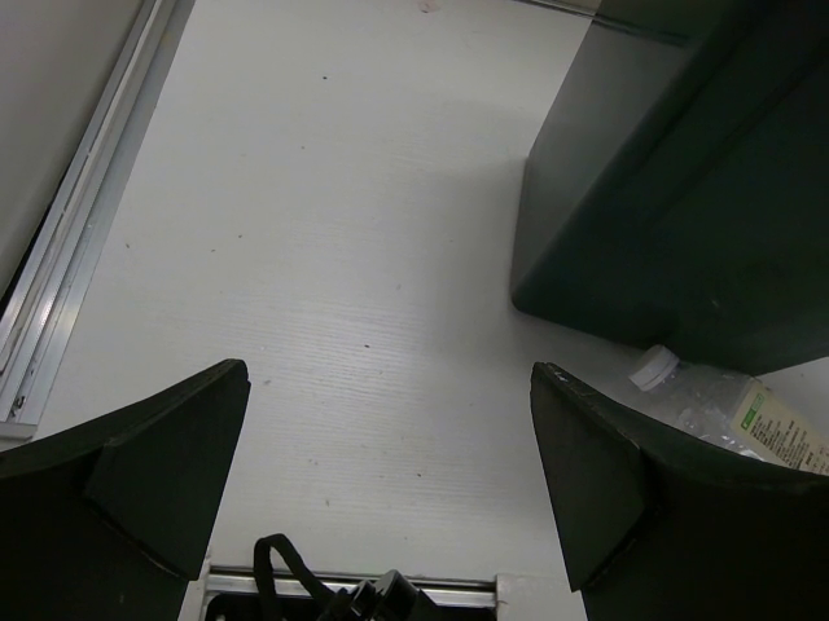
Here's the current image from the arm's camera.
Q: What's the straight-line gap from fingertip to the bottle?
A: 35.6 centimeters
